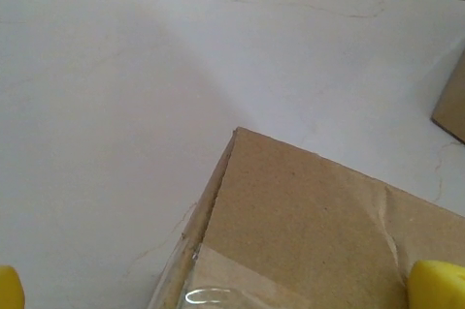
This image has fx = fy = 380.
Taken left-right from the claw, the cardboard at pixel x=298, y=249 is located 2 cm to the right.
